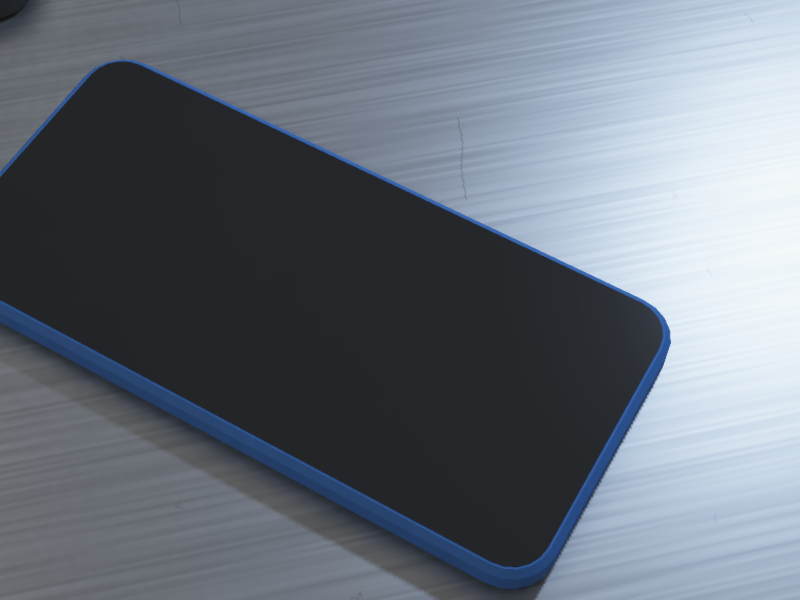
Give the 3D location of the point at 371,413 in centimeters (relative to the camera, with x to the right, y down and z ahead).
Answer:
(-0.6, 2.4, 32.4)

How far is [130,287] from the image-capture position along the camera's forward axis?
1.114ft

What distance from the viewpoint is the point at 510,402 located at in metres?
0.326

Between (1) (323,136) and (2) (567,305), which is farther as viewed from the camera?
(1) (323,136)

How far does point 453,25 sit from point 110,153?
0.309 ft

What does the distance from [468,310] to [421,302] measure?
1.0cm

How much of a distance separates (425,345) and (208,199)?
0.202 feet

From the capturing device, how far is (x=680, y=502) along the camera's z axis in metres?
0.324

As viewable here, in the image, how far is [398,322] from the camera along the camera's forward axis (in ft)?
1.103

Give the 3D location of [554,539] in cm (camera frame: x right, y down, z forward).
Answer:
(3.1, 4.8, 31.0)

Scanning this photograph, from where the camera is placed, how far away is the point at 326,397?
0.326 m

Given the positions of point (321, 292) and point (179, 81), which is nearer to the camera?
point (321, 292)

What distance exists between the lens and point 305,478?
31.9 centimetres

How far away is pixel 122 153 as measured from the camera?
14.13 inches

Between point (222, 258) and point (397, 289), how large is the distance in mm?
39

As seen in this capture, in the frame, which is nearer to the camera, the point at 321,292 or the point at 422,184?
the point at 321,292

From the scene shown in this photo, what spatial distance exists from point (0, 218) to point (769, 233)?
0.176m

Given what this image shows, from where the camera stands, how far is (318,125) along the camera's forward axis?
0.375 meters

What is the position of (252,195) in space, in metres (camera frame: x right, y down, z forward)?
(-0.034, -0.024, 0.353)

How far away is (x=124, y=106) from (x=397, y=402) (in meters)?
0.101

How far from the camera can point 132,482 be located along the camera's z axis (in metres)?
0.324
